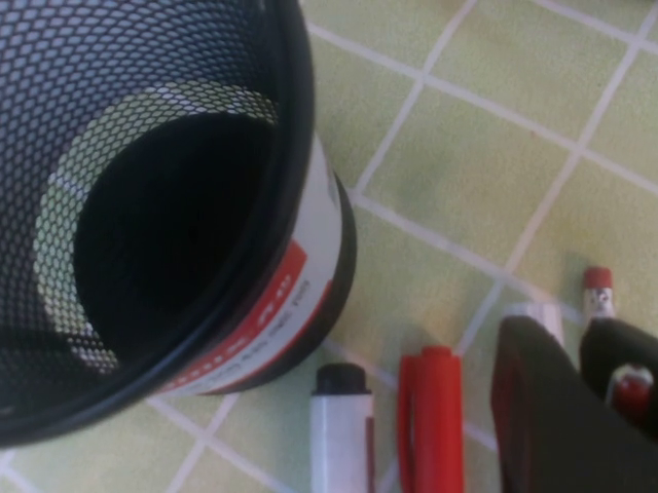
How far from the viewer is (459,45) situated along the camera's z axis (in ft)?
0.63

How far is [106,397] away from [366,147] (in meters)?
0.13

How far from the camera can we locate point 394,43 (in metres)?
0.20

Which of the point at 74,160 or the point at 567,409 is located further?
the point at 74,160

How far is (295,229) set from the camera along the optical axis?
104mm

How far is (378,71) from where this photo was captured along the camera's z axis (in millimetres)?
195

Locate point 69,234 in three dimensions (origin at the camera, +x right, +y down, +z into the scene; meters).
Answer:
(-0.071, -0.005, 0.176)

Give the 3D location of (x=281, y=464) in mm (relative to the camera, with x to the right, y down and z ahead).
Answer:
(-11, 58, 172)

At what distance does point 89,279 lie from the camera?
179 millimetres

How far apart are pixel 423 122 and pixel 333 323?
6.7 cm

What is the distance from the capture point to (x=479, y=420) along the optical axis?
6.60 inches

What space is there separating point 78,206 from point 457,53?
0.399 feet

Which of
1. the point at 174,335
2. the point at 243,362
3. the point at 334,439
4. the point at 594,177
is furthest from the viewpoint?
the point at 594,177

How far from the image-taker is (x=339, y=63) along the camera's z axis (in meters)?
0.20

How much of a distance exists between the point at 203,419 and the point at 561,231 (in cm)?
11.5

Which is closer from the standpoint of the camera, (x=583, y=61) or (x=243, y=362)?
(x=243, y=362)

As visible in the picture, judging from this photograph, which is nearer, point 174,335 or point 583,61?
point 174,335

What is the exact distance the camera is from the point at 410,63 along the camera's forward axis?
194 mm

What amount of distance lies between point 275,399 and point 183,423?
0.03 metres

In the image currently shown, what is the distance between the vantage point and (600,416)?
3.30 inches

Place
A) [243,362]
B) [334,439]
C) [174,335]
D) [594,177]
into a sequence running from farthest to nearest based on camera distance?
[594,177] → [334,439] → [243,362] → [174,335]

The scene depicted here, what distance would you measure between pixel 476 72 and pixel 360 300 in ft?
0.26

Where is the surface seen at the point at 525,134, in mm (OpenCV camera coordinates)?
(60, -35, 183)
